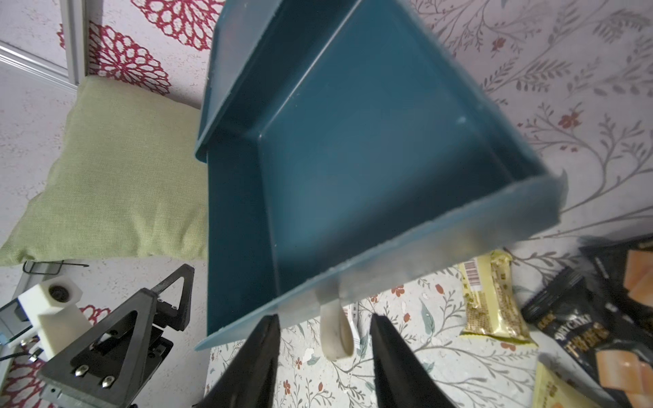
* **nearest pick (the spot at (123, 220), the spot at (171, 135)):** The spot at (123, 220)
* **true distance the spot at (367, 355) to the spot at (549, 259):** 8.3 inches
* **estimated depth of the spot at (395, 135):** 5.2 inches
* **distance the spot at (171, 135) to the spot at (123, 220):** 8.0 inches
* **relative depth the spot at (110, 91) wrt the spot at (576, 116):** 12.8 inches
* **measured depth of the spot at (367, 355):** 11.1 inches
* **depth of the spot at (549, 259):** 7.4 inches
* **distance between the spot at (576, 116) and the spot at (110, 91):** 31.2 inches
